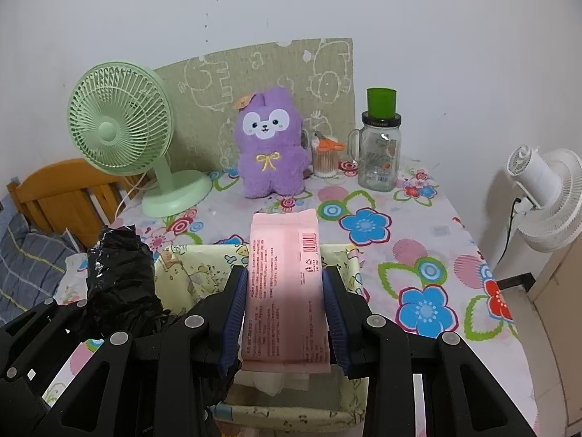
Q: The purple plush toy located at (x=272, y=143) needs to end up where the green lid located at (x=382, y=104) is; how far left/right, up/down and forward/back should it go by the camera's axes?
A: 18.2 cm right, then 5.3 cm up, then 7.8 cm back.
Q: Which is it for the black bag located at (x=119, y=278) to reach the purple plush toy: farther from the camera, or closer to it?
A: Farther.
Q: Relative to the fabric bin located at (x=188, y=268), is the green lid farther from or closer to the camera?
A: Farther.
Q: Please say whether the green desk fan appears left or right of the flat pink tissue pack in the photo.
A: Left.
Q: In the wrist camera image, which vertical direction is the fabric bin located at (x=188, y=268) from the green desk fan? Reply with down or up.
A: Down.
Q: Which horizontal direction in the frame leads the black bag located at (x=119, y=278) to the purple plush toy?
A: Right.
Q: What vertical direction in the picture is the green lid from the black bag located at (x=119, y=278), up or down?
A: Up.
Q: Toward the flat pink tissue pack in the image: is the purple plush toy moved up or down?
A: Down.
